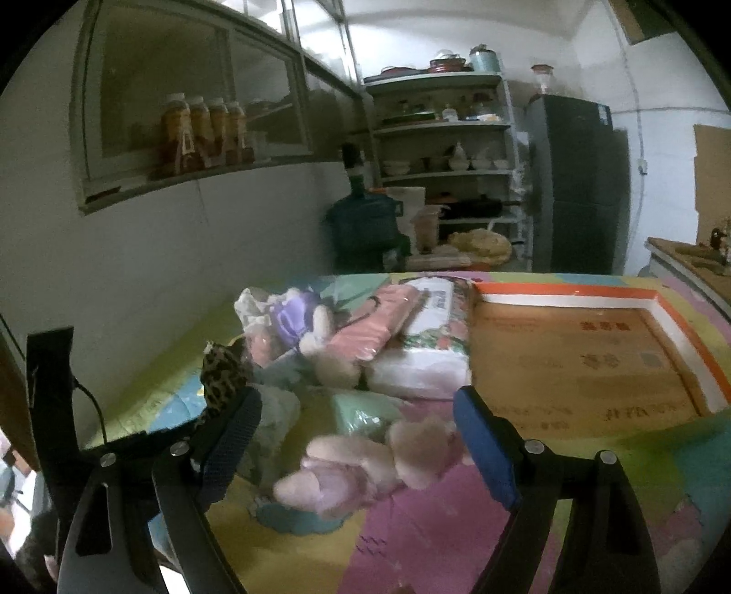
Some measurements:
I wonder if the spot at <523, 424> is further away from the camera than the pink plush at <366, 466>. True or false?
True
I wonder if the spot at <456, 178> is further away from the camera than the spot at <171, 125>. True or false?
True
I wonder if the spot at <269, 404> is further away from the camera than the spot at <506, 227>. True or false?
False
